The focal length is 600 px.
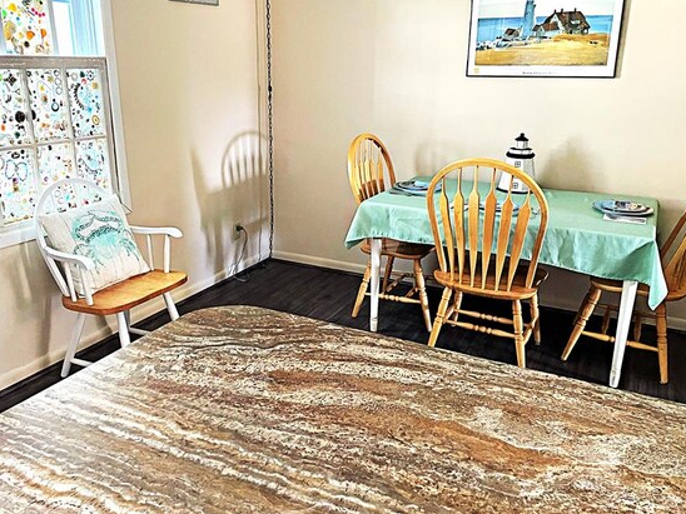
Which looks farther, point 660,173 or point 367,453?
point 660,173

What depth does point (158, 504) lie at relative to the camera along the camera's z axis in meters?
0.90

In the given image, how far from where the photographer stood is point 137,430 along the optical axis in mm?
1077

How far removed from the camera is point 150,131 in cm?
316

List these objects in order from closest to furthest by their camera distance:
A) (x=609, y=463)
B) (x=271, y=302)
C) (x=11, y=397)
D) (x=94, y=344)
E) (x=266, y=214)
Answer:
(x=609, y=463)
(x=11, y=397)
(x=94, y=344)
(x=271, y=302)
(x=266, y=214)

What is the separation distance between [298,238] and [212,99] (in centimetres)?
117

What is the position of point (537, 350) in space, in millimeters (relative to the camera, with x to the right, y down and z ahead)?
(986, 475, 3064)

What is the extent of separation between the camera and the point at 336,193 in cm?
403

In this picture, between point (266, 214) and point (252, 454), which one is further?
point (266, 214)

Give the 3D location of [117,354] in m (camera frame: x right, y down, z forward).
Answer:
(-0.51, 0.22, 1.36)

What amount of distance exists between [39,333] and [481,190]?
229 cm

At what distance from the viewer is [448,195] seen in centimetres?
306

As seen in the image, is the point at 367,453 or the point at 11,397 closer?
the point at 367,453

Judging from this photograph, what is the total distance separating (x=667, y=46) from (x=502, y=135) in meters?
0.91

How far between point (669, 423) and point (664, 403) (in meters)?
0.08

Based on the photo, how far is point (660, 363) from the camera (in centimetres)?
273

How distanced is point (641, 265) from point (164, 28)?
258 centimetres

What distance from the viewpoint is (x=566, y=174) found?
3.36 metres

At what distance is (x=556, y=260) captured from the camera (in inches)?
102

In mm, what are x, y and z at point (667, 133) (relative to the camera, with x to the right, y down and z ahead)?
(1664, -635, 3088)

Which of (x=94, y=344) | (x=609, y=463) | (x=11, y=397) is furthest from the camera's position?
(x=94, y=344)

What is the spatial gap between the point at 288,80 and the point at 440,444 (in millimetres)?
3330

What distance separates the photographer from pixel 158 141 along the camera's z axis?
127 inches
